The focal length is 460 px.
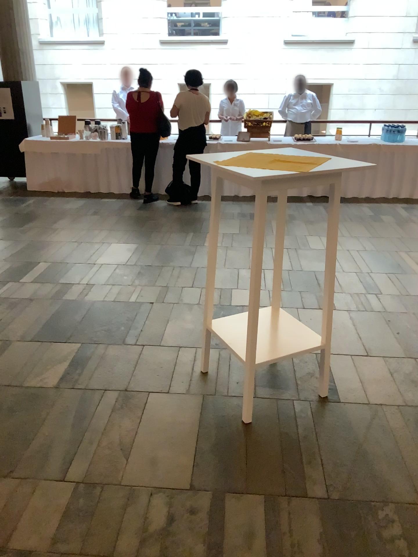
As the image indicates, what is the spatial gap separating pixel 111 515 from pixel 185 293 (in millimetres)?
1994

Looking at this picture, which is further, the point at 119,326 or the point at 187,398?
the point at 119,326

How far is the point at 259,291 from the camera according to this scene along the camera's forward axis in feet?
7.09

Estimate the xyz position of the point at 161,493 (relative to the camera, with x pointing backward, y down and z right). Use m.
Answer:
(-1.81, 0.85, -0.19)

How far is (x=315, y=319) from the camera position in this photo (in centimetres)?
333

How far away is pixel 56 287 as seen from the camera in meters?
3.66

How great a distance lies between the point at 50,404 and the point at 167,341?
32.0 inches

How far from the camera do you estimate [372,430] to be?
7.07ft

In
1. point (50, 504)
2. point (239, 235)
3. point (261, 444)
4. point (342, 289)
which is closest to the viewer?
point (50, 504)

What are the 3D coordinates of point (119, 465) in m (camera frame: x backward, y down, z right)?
(-1.95, 0.79, -0.38)

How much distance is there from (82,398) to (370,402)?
57.5 inches

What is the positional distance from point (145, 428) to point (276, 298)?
93 centimetres

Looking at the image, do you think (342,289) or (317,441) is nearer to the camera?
(317,441)

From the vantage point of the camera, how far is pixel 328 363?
261 centimetres

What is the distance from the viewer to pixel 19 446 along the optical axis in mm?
2055

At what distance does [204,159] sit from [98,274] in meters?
2.08

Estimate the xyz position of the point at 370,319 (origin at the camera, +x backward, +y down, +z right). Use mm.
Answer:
(-3145, 292, 1088)

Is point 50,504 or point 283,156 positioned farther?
point 283,156

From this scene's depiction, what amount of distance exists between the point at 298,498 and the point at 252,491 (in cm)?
18

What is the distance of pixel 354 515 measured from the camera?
5.67 ft

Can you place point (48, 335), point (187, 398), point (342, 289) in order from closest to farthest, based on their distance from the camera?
point (187, 398)
point (48, 335)
point (342, 289)

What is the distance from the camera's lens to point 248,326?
2.04 metres

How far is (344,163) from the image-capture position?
6.65 ft
